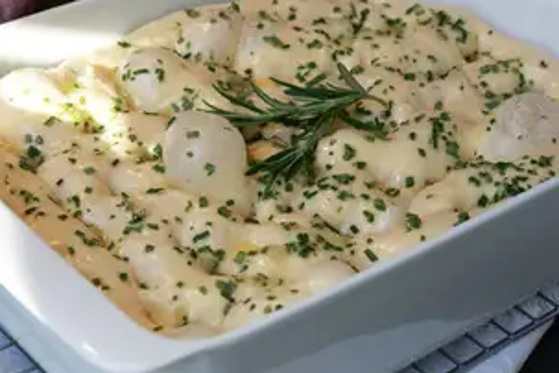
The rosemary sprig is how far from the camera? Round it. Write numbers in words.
One hundred two centimetres.

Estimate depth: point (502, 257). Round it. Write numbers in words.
Ninety-four centimetres.

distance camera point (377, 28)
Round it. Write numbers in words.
One hundred eleven centimetres.

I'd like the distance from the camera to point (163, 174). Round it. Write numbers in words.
Ninety-nine centimetres.

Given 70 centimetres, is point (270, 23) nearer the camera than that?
Nope.

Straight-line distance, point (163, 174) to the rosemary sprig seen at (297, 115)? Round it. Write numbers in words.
Seven centimetres.

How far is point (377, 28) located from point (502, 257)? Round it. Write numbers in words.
Nineteen centimetres.

